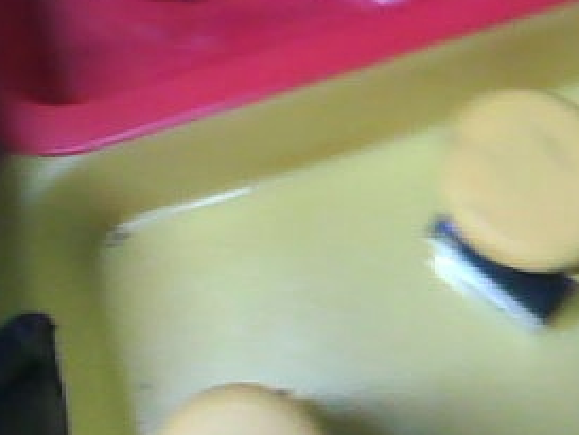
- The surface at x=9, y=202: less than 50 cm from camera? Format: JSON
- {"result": true}
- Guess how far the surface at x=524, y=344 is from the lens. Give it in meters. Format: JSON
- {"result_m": 0.278}
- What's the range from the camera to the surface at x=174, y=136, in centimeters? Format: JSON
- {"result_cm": 27.8}
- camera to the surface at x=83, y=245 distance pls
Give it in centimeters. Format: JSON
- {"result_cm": 29.2}
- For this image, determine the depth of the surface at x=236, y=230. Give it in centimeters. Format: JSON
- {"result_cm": 29.7}
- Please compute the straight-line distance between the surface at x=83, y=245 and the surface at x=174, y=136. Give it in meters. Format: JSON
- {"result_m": 0.041}
